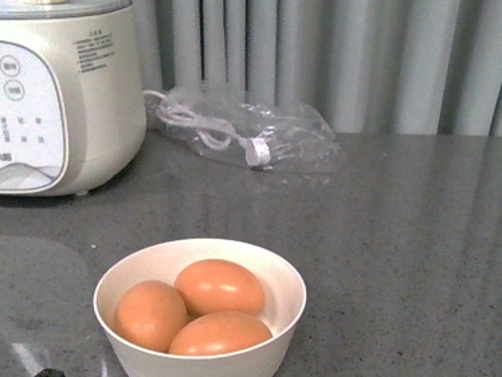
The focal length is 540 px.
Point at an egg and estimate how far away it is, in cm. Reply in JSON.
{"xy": [223, 332], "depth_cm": 27.4}
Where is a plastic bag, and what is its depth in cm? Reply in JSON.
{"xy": [228, 129], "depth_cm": 61.1}
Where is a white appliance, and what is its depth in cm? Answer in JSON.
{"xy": [18, 77], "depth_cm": 43.0}
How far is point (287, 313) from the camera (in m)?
0.311
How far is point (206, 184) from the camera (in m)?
0.560
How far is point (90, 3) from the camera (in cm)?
45.9
